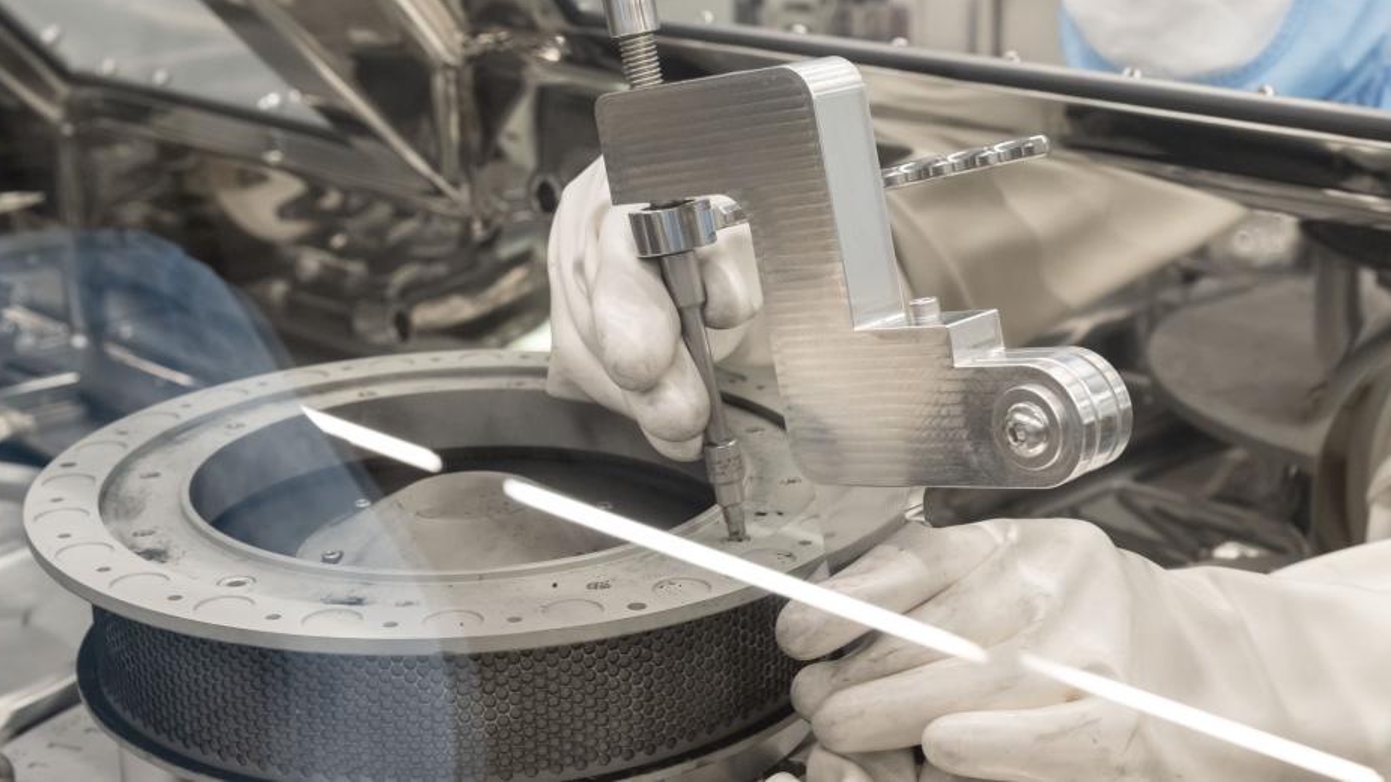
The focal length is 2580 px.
- How long is the circular flange ring?
- 30.2 cm
- Camera distance of the metal shaft of tool at pixel (678, 269)?
- 91.1 cm
